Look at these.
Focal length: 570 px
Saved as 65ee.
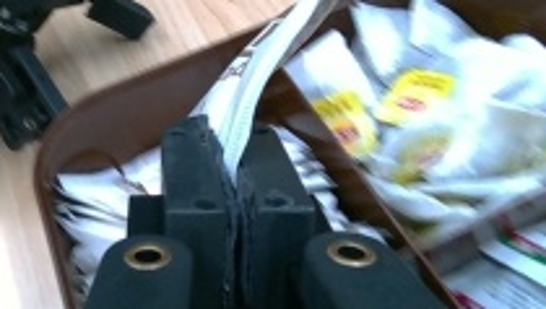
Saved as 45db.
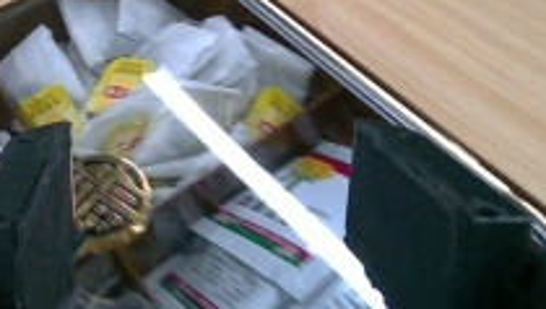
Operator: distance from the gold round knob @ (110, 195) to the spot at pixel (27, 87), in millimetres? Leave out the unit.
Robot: 102
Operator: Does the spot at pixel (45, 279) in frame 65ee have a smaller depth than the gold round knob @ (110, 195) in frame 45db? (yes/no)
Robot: no
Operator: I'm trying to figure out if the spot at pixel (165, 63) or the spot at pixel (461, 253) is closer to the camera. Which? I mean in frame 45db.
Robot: spot at pixel (461, 253)
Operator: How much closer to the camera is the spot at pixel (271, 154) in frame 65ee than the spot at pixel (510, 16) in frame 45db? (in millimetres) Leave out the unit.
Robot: 280
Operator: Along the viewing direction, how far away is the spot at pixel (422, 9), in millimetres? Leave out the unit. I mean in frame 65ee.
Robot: 303
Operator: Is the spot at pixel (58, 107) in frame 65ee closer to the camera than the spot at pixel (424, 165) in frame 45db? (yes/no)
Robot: no
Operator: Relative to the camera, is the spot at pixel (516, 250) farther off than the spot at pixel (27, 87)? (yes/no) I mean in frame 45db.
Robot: no
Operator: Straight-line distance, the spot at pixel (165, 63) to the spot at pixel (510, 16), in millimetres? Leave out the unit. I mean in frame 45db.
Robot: 234
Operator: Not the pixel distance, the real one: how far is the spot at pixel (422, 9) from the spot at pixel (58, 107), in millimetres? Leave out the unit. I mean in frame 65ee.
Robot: 192
